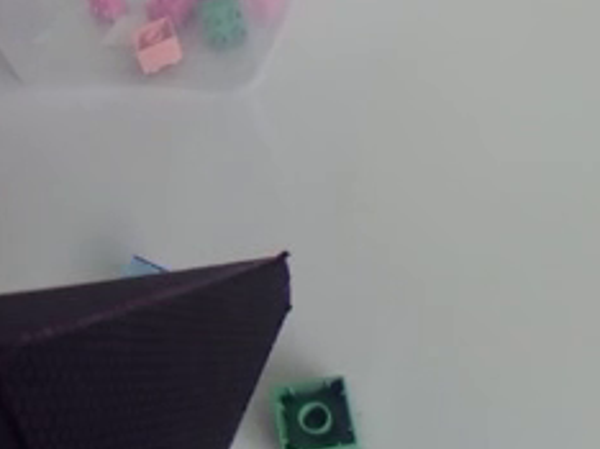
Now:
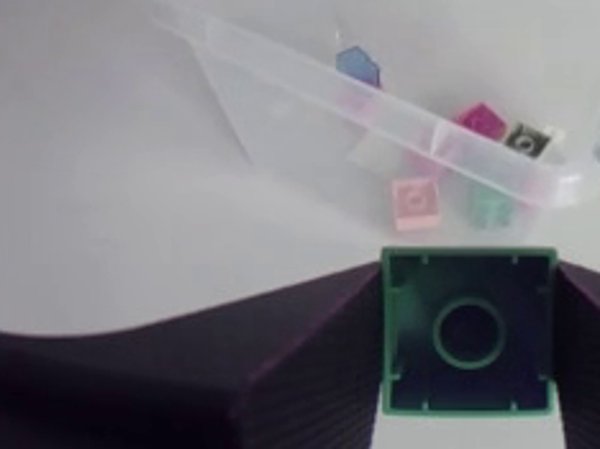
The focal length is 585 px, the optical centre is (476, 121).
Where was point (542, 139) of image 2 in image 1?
out of view
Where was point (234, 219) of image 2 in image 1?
[5, 126]
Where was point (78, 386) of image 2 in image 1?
on the gripper
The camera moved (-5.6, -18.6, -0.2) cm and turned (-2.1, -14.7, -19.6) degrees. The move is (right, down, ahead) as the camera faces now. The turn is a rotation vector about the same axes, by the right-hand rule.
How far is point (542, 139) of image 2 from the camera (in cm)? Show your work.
Match in image 1: out of view, so can't triangulate
Depth ≈ 42.2 cm
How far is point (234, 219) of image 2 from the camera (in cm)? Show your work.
Match in image 1: (5, 126)
Lens distortion: too large to triangulate
Depth ≈ 40.8 cm
